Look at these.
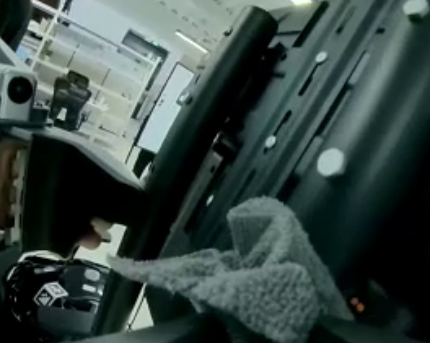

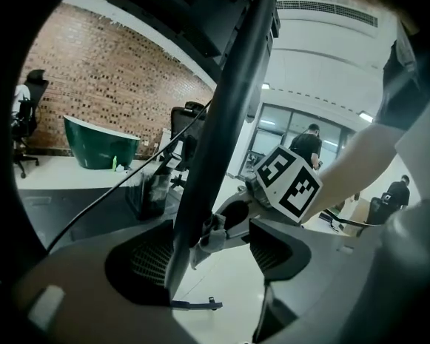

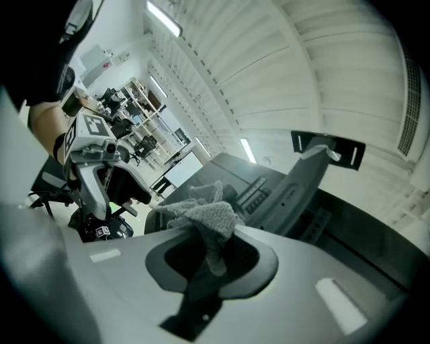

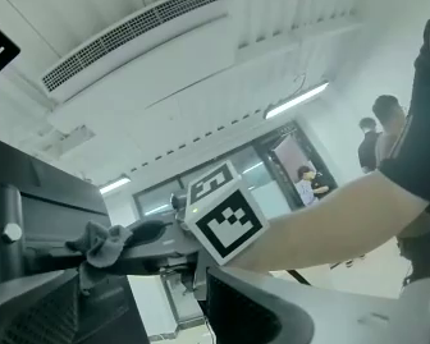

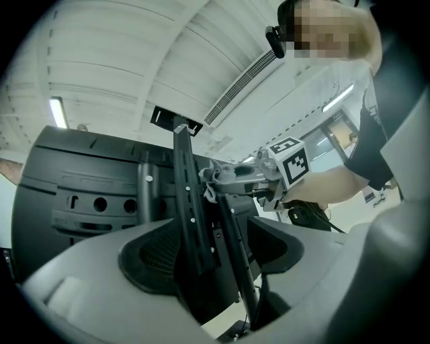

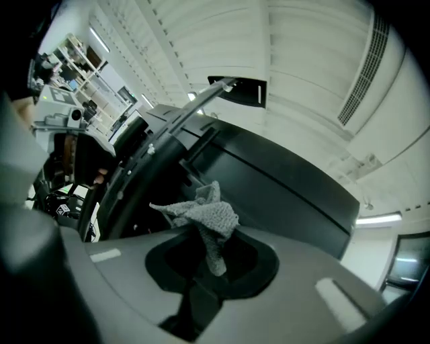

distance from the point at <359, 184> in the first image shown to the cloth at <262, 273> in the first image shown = 54 millimetres.
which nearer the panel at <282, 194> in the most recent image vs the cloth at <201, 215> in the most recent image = The cloth.
